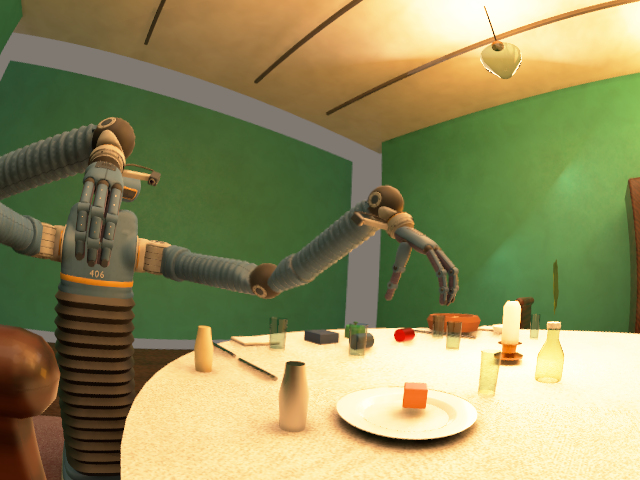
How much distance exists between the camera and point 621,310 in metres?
2.445

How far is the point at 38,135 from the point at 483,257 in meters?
6.669

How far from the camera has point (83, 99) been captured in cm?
351.7

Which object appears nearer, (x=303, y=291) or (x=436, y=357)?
(x=436, y=357)

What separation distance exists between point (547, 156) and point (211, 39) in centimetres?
461.7

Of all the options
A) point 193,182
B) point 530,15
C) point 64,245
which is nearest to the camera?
point 64,245

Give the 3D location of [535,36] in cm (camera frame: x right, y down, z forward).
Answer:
(245.4, -231.7, 247.7)

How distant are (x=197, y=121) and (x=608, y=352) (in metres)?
5.663

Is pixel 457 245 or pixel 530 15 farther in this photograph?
pixel 457 245

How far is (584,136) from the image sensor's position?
2984mm

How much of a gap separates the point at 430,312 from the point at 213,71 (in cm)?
480.9

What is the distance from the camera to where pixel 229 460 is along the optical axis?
0.375m

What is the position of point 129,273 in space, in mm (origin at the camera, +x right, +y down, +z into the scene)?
(-727, 128, 1052)

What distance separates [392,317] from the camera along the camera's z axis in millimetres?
5170

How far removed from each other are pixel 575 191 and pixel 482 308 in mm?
2062

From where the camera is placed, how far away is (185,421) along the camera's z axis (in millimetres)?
479

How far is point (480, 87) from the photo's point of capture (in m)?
3.711

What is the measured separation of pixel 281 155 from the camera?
5.848 meters

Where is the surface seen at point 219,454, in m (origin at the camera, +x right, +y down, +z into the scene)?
(-0.153, 0.327, 0.388)

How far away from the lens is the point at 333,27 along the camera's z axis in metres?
2.993

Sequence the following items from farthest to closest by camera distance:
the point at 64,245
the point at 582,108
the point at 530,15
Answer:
the point at 582,108
the point at 530,15
the point at 64,245

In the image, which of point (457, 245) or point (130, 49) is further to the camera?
point (457, 245)

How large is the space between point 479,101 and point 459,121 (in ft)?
1.868
